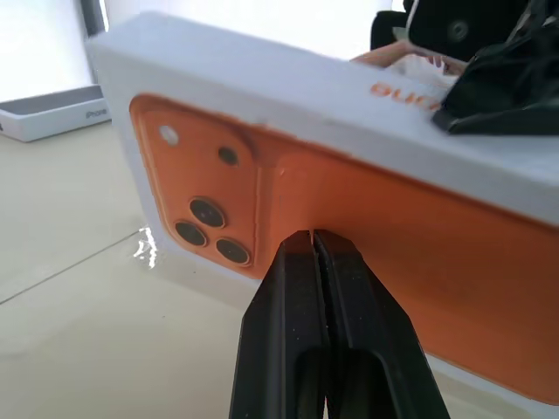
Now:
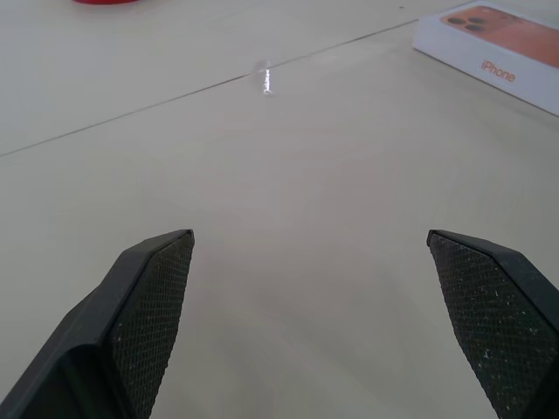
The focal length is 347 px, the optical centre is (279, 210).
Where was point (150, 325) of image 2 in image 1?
on the gripper
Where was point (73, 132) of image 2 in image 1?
out of view
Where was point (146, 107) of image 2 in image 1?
out of view
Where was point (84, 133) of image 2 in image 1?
out of view
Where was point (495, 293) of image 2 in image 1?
on the gripper
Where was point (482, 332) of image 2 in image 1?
on the gripper
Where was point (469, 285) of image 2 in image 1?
on the gripper
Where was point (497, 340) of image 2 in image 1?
on the gripper
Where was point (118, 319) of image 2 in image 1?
on the gripper
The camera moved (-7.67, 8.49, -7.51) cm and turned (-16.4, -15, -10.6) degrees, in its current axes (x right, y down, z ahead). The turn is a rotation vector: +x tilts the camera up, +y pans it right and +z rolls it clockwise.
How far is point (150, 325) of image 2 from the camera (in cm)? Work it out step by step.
Match in image 1: it moves with the camera, so can't triangulate
Depth: about 7.0 cm
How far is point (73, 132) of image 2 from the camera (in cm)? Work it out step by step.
Match in image 1: out of view, so can't triangulate
Depth: about 23.7 cm
